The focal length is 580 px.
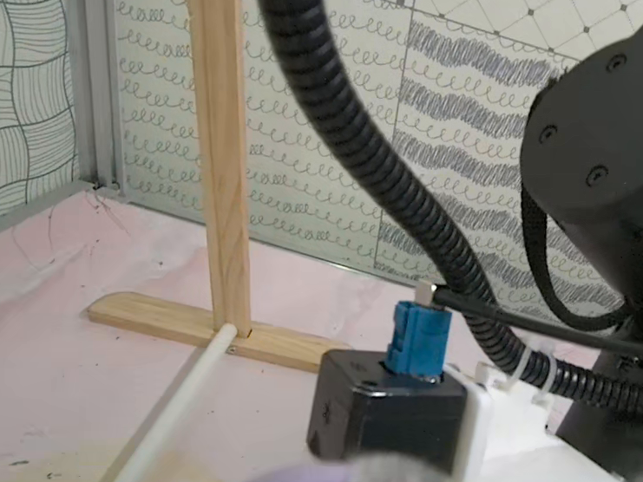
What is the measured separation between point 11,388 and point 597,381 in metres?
0.45

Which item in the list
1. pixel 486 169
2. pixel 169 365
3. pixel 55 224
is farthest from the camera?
pixel 55 224

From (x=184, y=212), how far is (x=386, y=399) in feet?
2.35

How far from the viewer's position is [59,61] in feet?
2.43

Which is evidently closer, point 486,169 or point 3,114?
point 486,169

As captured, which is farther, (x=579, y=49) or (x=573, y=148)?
(x=579, y=49)

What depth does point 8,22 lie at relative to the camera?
67.0 centimetres

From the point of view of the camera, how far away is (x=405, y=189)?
126 mm

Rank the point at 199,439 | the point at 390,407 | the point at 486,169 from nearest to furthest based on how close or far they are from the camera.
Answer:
1. the point at 390,407
2. the point at 199,439
3. the point at 486,169

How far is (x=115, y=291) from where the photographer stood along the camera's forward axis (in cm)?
60.4

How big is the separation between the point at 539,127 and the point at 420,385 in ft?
0.27

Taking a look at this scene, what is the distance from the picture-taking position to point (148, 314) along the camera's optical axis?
56.0cm

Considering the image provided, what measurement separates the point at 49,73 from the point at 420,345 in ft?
2.22

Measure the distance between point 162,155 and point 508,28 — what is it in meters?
0.44

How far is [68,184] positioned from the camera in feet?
2.60

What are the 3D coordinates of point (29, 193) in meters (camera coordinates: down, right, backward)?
(-0.044, -0.286, -0.746)

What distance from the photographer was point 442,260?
0.14 metres

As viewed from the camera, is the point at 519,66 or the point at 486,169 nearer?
the point at 519,66

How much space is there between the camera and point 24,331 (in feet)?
1.82

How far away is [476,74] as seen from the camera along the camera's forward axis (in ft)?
1.99

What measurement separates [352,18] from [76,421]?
1.375 ft

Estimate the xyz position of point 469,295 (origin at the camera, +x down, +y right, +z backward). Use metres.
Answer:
(0.013, 0.037, -0.145)

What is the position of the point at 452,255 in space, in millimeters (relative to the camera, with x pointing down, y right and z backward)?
(3, 31, -138)
